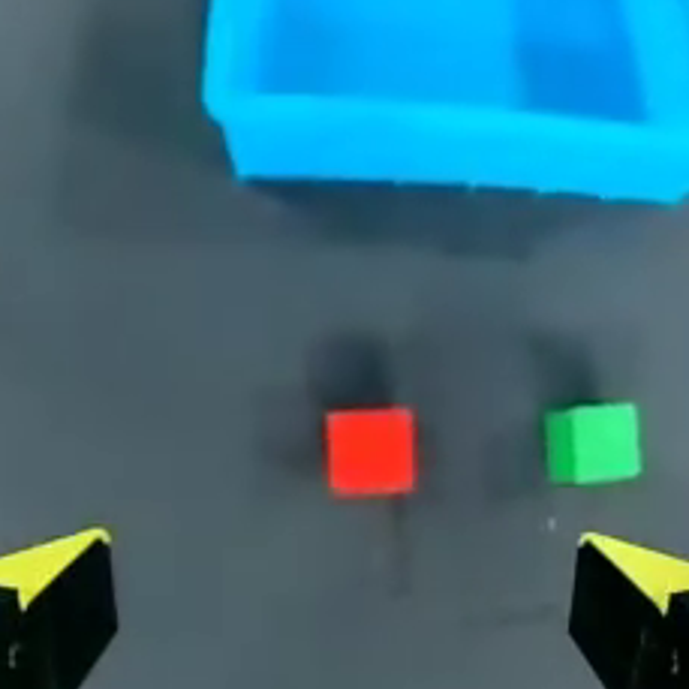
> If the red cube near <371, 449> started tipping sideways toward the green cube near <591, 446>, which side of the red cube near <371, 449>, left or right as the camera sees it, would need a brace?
right
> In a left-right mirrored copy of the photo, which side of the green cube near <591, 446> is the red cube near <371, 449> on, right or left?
right
